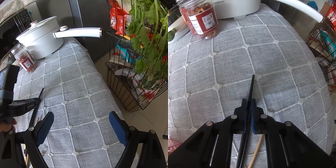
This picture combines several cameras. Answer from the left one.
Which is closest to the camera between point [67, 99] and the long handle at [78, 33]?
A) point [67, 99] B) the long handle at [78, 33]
A)
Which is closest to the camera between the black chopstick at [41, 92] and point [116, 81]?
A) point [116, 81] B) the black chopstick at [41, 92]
B)
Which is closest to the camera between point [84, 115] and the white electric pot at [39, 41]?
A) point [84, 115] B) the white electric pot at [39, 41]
A)
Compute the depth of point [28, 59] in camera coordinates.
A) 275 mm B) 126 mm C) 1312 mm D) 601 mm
A)
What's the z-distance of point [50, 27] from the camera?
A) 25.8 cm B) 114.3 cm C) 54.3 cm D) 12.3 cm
A)
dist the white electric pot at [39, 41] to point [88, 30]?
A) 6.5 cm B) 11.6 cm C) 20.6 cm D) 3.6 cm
C)
